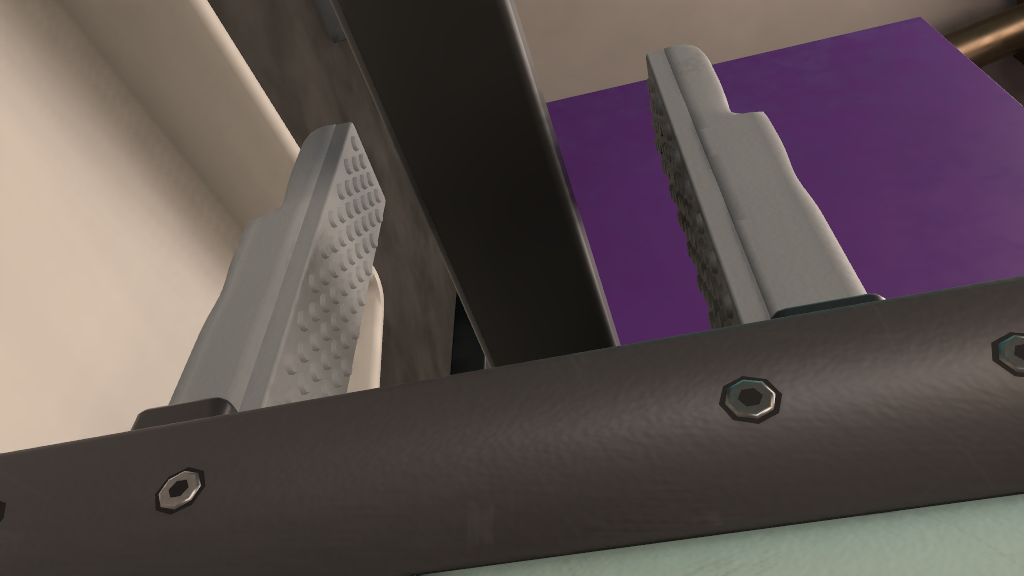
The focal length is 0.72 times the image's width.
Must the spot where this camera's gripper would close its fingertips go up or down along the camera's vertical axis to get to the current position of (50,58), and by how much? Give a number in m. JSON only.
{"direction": "up", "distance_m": 0.033}

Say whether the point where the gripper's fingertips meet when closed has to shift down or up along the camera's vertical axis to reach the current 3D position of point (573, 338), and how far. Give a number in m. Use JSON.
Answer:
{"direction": "down", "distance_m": 0.040}

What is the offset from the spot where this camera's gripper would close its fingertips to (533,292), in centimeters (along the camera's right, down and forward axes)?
(0.5, 3.2, -2.2)

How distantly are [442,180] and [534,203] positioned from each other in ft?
0.05

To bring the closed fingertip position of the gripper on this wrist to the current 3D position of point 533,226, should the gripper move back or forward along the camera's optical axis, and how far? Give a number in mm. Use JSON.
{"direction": "back", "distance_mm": 29}

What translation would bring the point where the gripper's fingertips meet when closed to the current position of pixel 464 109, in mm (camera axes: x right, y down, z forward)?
(-6, 5, -39)

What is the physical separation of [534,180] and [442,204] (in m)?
0.01

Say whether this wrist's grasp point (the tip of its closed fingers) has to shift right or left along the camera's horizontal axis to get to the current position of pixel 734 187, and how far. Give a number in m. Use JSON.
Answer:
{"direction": "right", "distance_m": 0.031}

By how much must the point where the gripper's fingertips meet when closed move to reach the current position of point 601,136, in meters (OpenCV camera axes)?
(0.152, -0.225, 1.107)

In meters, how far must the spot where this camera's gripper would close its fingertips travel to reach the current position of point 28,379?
0.13

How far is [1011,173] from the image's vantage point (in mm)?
944

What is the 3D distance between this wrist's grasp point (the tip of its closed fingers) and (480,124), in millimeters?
39

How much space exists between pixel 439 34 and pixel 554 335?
0.06 metres

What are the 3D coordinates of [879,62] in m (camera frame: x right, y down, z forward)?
(0.602, -0.369, 1.217)

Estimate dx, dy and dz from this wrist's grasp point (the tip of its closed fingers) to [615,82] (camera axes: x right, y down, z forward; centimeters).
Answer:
(28.7, -53.7, 190.5)

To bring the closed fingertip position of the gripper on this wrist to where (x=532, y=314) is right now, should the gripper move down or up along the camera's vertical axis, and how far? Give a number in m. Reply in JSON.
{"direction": "down", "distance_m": 0.036}

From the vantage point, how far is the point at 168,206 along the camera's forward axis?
0.824 feet

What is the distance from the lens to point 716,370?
0.06 meters

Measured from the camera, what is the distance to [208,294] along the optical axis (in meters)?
0.27

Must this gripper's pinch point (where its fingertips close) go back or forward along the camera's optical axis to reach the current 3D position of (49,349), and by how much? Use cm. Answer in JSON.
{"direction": "forward", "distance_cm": 3.9}
